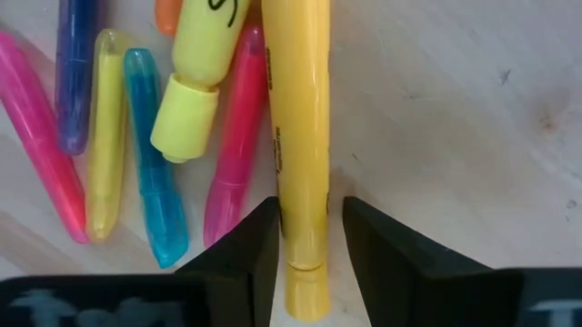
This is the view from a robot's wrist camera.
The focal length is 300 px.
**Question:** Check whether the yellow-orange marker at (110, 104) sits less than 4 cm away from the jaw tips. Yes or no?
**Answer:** no

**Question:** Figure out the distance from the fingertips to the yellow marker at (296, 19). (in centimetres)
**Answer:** 6.6 cm

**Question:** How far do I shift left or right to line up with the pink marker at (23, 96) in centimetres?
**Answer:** left 10.6 cm

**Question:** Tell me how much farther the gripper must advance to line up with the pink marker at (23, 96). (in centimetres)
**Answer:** 1.1 cm

